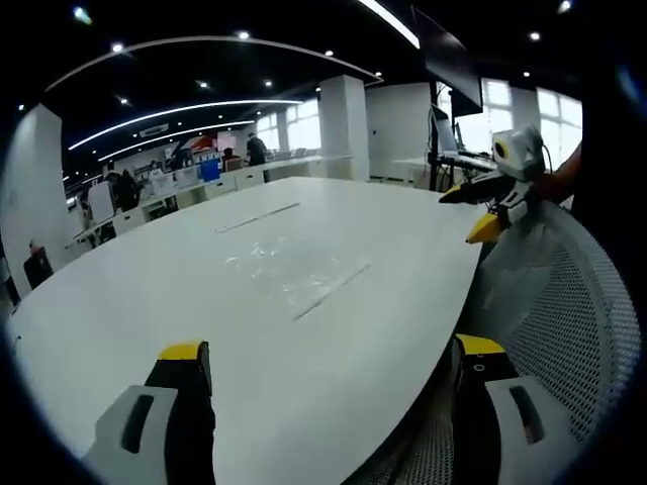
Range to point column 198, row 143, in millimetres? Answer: Maybe 4478 millimetres.
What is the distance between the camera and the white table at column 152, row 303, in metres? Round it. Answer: Looks like 0.27 metres.
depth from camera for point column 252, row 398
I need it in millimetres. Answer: About 152 millimetres.
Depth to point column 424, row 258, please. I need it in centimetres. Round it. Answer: Somewhere near 36 centimetres.
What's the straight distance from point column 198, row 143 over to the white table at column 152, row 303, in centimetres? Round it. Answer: Approximately 596 centimetres.
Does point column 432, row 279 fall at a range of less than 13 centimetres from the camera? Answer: Nope.
